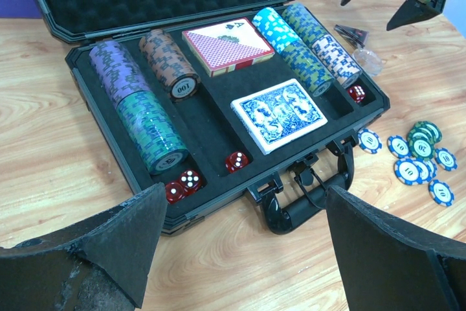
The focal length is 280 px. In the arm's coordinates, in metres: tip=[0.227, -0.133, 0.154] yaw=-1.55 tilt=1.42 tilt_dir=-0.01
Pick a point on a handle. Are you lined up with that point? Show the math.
Handle: pixel (306, 197)
Spot straight below the gripper: (210, 249)
Error right in the picture ≈ 0.096 m
Error up in the picture ≈ 0.055 m
Picture right, in the arm's axes = (cos(yaw), sin(yaw)) = (cos(-1.55), sin(-1.55)) = (0.021, -1.000)
Picture up, in the arm's axes = (-sin(yaw), cos(yaw)) = (1.000, 0.021)
Move = error right × picture right + error up × picture up = 0.096 × (0.021, -1.000) + 0.055 × (1.000, 0.021) = (0.057, -0.095) m
Target = tip + move = (0.227, -0.133) + (0.057, -0.095) = (0.284, -0.228) m
Distance to move = √(0.057² + (-0.095)²) = 0.111 m
Lined up (within 0.02 m)? 0.111 ≥ 0.02, so no
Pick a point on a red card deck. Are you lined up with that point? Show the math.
Red card deck: pixel (228, 47)
Spot straight below the gripper: (210, 249)
Error right in the picture ≈ -0.005 m, after correcting for the viewing angle (in raw pixels, the point is right of the landing spot)
Error up in the picture ≈ 0.210 m
Picture right, in the arm's axes = (cos(yaw), sin(yaw)) = (cos(-1.55), sin(-1.55)) = (0.021, -1.000)
Picture up, in the arm's axes = (-sin(yaw), cos(yaw)) = (1.000, 0.021)
Move = error right × picture right + error up × picture up = -0.005 × (0.021, -1.000) + 0.210 × (1.000, 0.021) = (0.210, 0.009) m
Target = tip + move = (0.227, -0.133) + (0.210, 0.009) = (0.437, -0.124) m
Distance to move = √(0.210² + 0.009²) = 0.210 m
Lined up (within 0.02 m)? 0.210 ≥ 0.02, so no
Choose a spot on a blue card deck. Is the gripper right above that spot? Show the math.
Blue card deck: pixel (279, 115)
Spot straight below the gripper: (210, 249)
Error right in the picture ≈ 0.055 m
Error up in the picture ≈ 0.128 m
Picture right, in the arm's axes = (cos(yaw), sin(yaw)) = (cos(-1.55), sin(-1.55)) = (0.021, -1.000)
Picture up, in the arm's axes = (-sin(yaw), cos(yaw)) = (1.000, 0.021)
Move = error right × picture right + error up × picture up = 0.055 × (0.021, -1.000) + 0.128 × (1.000, 0.021) = (0.129, -0.052) m
Target = tip + move = (0.227, -0.133) + (0.129, -0.052) = (0.356, -0.185) m
Distance to move = √(0.129² + (-0.052)²) = 0.139 m
Lined up (within 0.02 m)? 0.139 ≥ 0.02, so no
